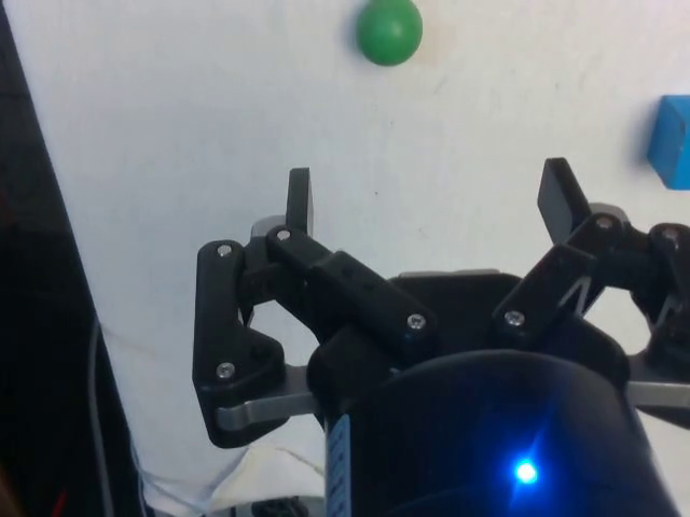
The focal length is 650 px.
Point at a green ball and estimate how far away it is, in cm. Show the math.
Position in the image: (388, 30)
Edges: (355, 33), (423, 33)
Apparent span = 423 − 355 = 68 px
Physical span ≈ 4.4 cm
Depth = focal length × physical span / apparent span = 650 × 4.4 / 68 = 42.1 cm
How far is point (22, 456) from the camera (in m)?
1.148
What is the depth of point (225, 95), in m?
0.486
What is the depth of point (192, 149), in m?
0.515
